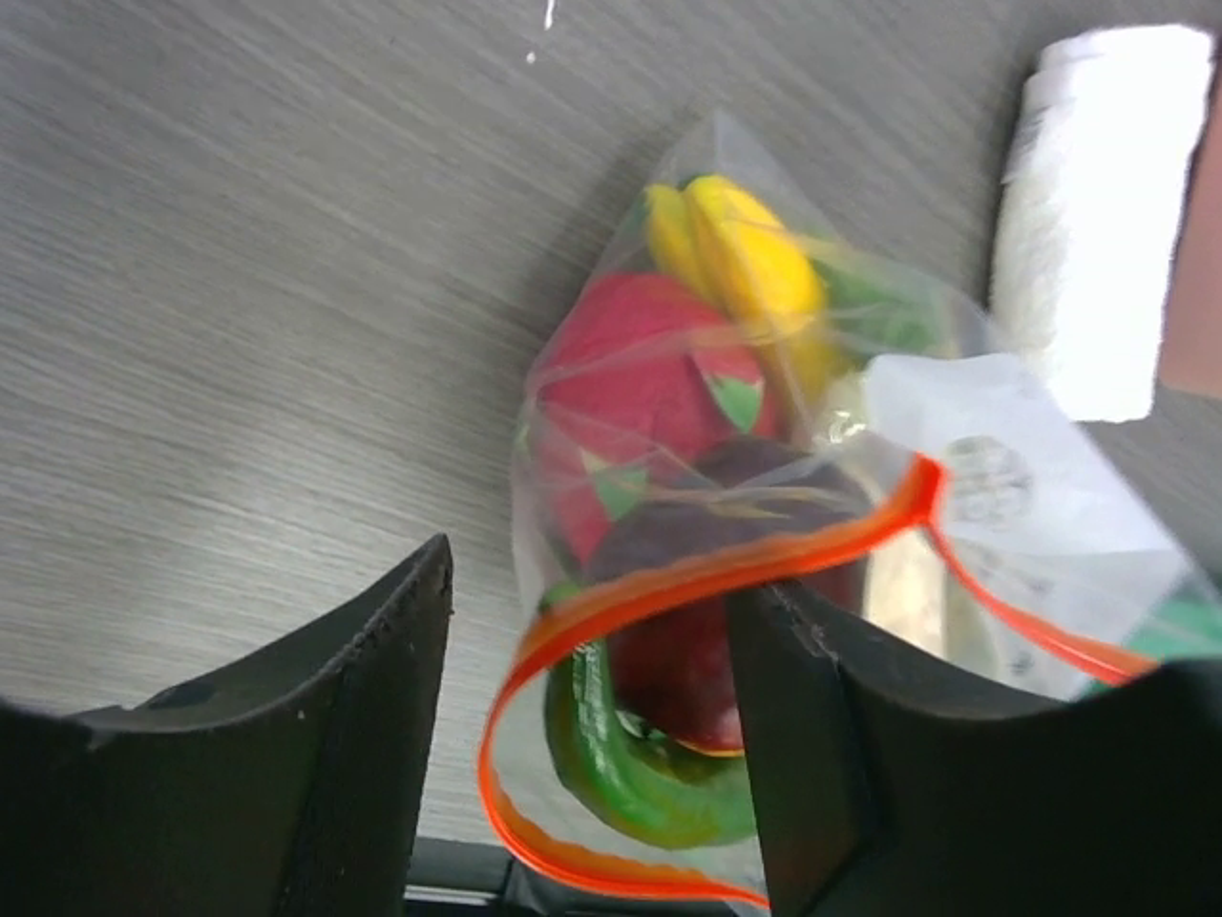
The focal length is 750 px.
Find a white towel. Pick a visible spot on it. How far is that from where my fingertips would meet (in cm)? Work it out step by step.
Where the fingertips would meet: pixel (596, 554), depth ≈ 14.9 cm
White towel: pixel (1114, 100), depth ≈ 33.9 cm
Forward = object depth − fingertip depth = 33.9 − 14.9 = 19.0 cm
Right of the fingertips ≈ 23.3 cm
Down from the fingertips ≈ -18.4 cm
Total distance = √(forward² + right² + down²) = √(19.0² + 23.3² + (-18.4)²) = 35.2 cm
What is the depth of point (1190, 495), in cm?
53.3
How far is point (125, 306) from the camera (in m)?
0.243
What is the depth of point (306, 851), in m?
0.073
